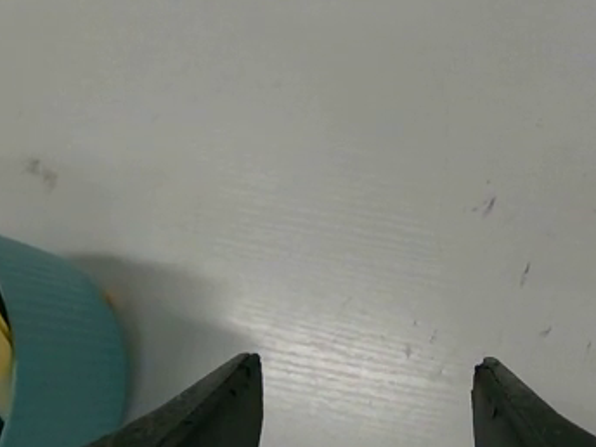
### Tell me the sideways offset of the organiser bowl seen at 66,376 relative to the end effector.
5.3 in to the left

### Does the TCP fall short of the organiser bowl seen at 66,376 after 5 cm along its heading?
yes

